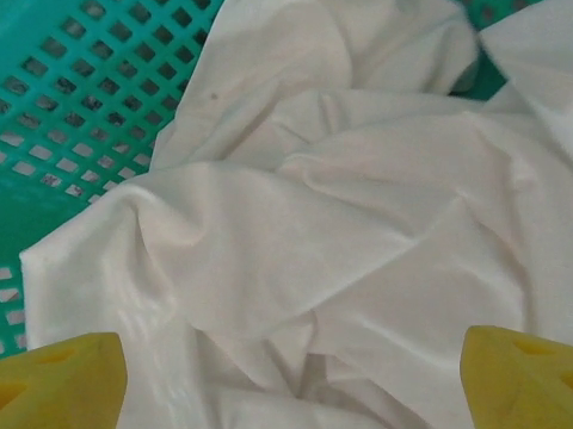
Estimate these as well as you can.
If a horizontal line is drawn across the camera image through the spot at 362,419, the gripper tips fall above it.
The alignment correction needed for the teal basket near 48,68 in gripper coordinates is 9.1 centimetres to the left and 3.4 centimetres up.
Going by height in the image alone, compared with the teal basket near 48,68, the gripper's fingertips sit lower.
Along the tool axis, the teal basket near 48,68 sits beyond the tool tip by 10.6 centimetres.
